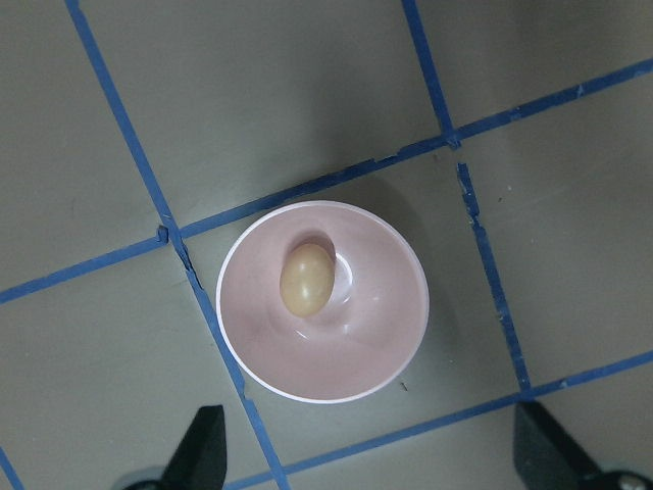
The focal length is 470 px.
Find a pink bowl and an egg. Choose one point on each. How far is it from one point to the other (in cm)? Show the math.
Pink bowl: at (334, 356), depth ≈ 37.8 cm
Egg: at (309, 270), depth ≈ 36.6 cm
Difference in the image plane ≈ 7.3 cm
Depth difference = 37.8 - 36.6 = 1.2 cm
Distance = √(difference in the image plane² + depth difference²) = √(7.3² + 1.2²) = 7.4 cm
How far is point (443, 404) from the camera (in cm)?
42.7
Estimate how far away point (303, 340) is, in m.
0.39
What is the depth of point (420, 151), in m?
0.38
